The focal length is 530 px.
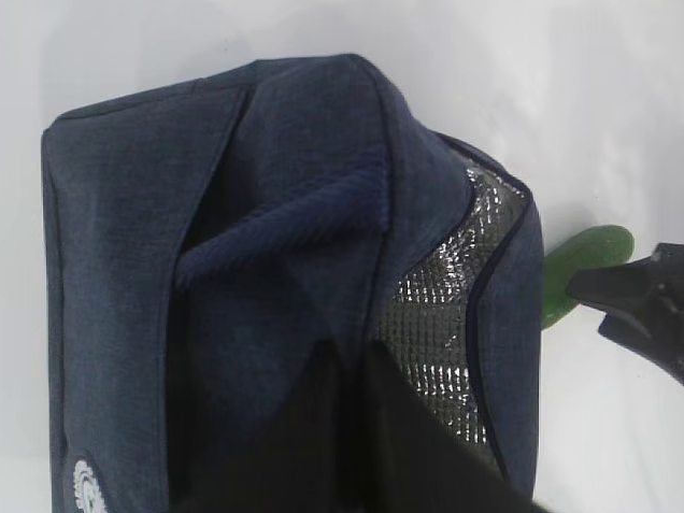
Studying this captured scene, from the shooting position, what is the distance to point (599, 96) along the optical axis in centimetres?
44.3

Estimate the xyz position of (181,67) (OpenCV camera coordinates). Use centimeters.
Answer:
(-9.6, -11.4, 31.6)

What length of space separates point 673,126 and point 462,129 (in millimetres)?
227

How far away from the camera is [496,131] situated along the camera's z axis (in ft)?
1.315

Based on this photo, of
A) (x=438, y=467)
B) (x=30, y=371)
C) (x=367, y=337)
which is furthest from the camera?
(x=30, y=371)

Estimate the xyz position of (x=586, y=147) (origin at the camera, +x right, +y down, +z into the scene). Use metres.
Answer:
(0.201, -0.089, 0.435)

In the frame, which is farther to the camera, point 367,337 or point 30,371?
point 30,371

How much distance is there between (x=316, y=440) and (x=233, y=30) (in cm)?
30.8

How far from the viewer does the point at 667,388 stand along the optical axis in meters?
0.468

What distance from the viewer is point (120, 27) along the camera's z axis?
304 millimetres

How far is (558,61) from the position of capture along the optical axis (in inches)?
16.85

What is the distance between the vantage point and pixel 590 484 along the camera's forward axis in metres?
0.431

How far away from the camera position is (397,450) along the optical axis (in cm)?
7.7

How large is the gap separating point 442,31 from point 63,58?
0.831ft

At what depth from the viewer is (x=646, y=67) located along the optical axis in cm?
46.8

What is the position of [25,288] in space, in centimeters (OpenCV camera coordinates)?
(-16.5, 1.7, 27.9)

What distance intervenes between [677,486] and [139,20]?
1.842 ft

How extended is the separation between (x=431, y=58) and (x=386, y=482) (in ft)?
1.191

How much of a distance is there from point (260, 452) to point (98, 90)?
282 millimetres

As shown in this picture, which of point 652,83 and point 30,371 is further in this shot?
point 652,83

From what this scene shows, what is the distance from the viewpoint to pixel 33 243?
0.924 ft

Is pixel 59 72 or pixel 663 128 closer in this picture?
pixel 59 72

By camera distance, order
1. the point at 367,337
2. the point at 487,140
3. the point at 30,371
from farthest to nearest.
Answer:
the point at 487,140 > the point at 30,371 > the point at 367,337
